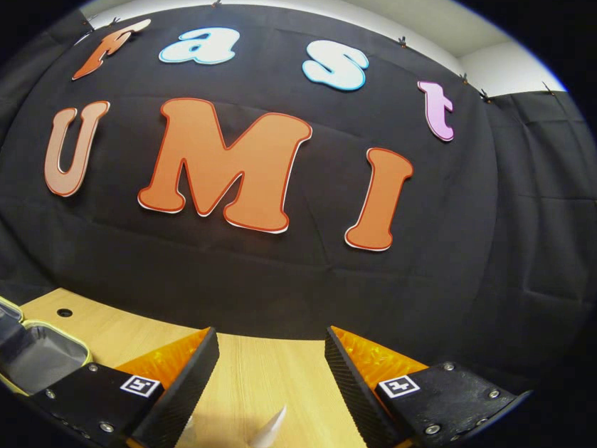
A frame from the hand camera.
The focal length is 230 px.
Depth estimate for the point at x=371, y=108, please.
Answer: That's 20.5 inches.
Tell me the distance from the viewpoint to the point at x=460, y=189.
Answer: The point at x=460, y=189 sits about 25.1 inches away.
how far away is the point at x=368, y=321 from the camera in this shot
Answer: About 25.4 inches.
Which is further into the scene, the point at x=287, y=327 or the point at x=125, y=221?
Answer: Farther: the point at x=287, y=327
